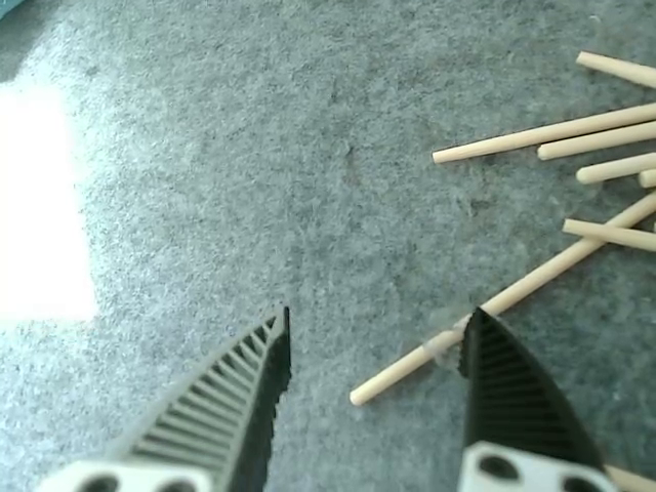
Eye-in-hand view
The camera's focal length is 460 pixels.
quick check: the point at (370, 318) or the point at (522, 372) closer to cam?
Options: the point at (522, 372) | the point at (370, 318)
the point at (522, 372)
Quick one: depth of the point at (190, 94)?
Options: 39.4 centimeters | 25.0 centimeters
25.0 centimeters
is the point at (624, 235) more distant from the lens than the point at (556, 66)
Options: Yes | No
No
